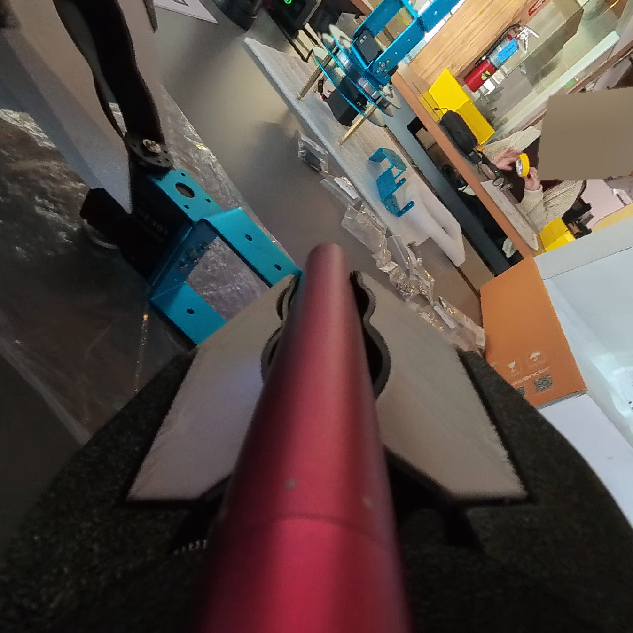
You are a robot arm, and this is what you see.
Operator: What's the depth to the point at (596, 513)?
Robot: It's about 0.059 meters away.
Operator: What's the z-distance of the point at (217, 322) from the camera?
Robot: I'd estimate 0.193 meters.
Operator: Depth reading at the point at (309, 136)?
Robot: The camera is 0.424 meters from the point at (309, 136).
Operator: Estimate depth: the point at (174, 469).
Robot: Approximately 0.068 meters.
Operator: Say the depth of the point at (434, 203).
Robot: Roughly 0.584 meters.
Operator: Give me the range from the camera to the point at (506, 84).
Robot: 3.783 meters or so.
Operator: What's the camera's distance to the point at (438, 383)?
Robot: Approximately 0.084 meters.
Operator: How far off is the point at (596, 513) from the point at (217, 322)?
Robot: Somewhere around 0.167 meters.
